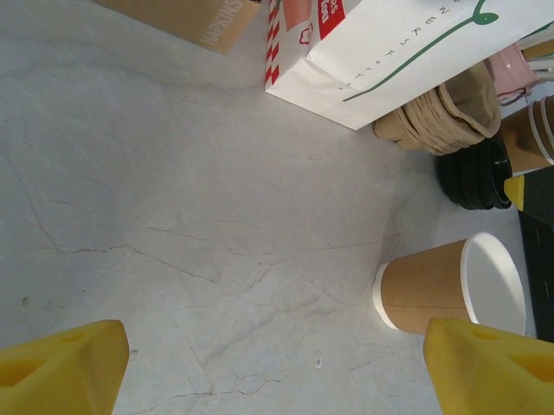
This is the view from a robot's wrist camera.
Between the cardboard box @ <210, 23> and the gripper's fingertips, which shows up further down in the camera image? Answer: the gripper's fingertips
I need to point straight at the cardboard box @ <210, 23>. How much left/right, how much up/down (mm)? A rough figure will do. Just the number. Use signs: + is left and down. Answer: [+44, -85]
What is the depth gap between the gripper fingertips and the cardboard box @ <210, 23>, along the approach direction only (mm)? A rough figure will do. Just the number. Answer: 209
